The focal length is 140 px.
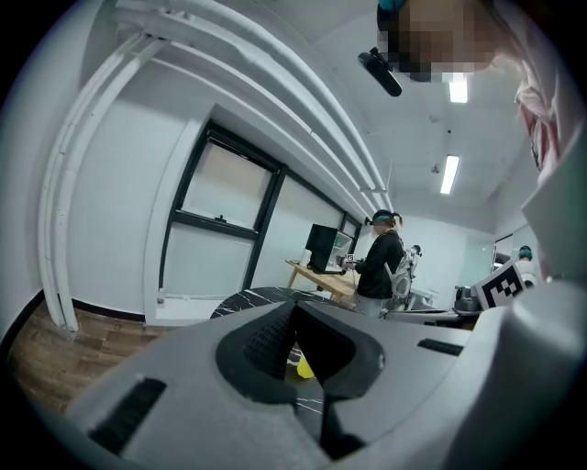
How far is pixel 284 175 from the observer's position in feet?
5.139

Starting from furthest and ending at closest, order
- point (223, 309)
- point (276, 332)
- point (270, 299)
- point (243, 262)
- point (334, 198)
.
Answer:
point (334, 198) → point (243, 262) → point (270, 299) → point (223, 309) → point (276, 332)

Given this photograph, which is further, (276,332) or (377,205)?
(377,205)

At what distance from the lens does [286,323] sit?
0.091m

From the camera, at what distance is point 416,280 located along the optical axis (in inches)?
112.40

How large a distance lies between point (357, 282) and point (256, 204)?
1437mm

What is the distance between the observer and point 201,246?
3.861ft

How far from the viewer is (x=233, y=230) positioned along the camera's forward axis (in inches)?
52.70

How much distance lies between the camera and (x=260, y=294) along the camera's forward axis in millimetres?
655

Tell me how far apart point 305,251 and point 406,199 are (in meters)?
4.085

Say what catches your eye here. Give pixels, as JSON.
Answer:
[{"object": "cup", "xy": [304, 369]}]

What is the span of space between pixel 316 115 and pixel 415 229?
4.067 metres

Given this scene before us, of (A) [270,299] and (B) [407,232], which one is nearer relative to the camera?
(A) [270,299]

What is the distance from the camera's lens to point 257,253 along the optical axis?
1.538 meters

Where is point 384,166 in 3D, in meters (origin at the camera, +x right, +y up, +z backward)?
(2.254, 1.648, -2.898)

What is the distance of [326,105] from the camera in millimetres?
771

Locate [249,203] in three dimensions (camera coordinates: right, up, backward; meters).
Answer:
(-0.486, 0.321, -1.447)

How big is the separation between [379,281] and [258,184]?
149.6 cm
